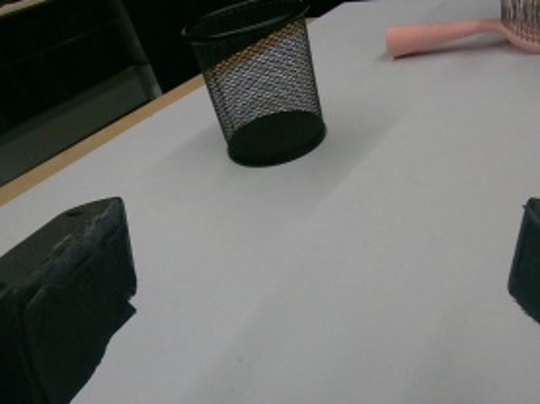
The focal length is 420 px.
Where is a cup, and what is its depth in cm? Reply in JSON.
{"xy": [246, 40], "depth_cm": 27.0}
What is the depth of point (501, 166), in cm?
26.6
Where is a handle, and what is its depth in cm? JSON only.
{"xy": [414, 38], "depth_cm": 42.9}
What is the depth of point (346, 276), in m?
0.220
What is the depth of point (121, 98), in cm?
185.4
